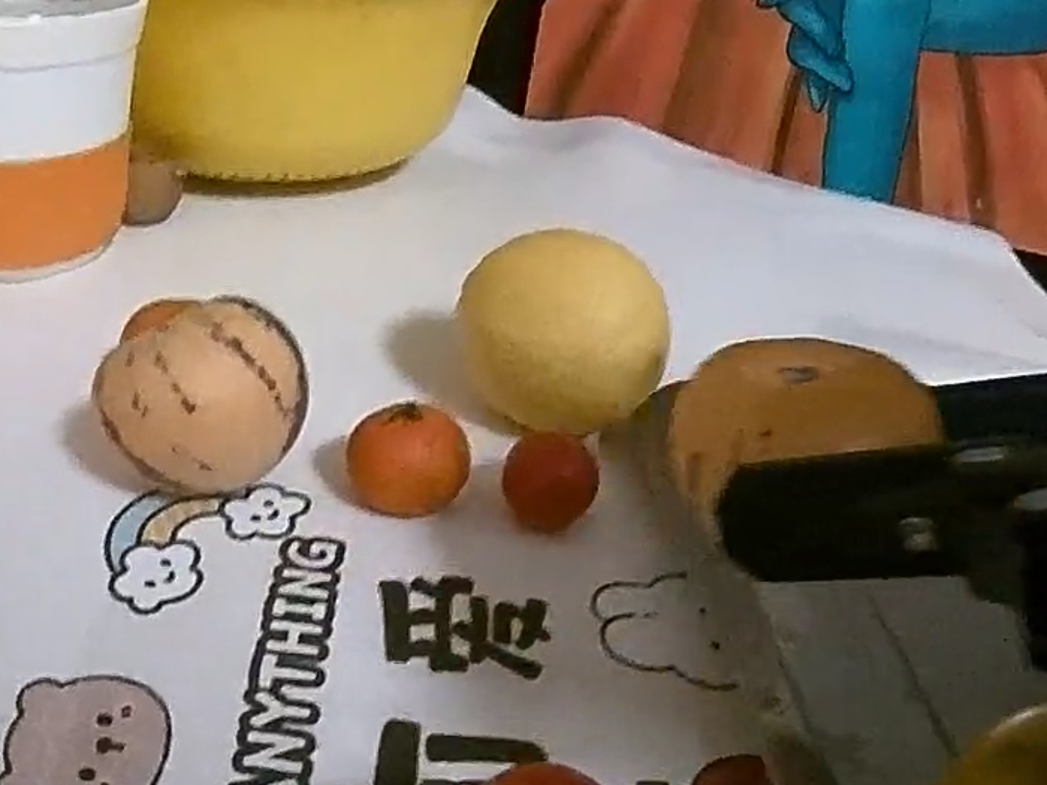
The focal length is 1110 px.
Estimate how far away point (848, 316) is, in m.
0.423
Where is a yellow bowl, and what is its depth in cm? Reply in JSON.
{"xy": [308, 68], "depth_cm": 37.4}
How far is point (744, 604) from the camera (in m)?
0.257
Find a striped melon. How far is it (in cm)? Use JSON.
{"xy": [199, 396], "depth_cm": 23.1}
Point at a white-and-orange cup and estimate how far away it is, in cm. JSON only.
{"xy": [20, 135], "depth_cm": 30.5}
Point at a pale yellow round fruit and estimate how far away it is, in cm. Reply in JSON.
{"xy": [563, 332], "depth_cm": 28.1}
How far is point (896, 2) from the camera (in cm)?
73.7
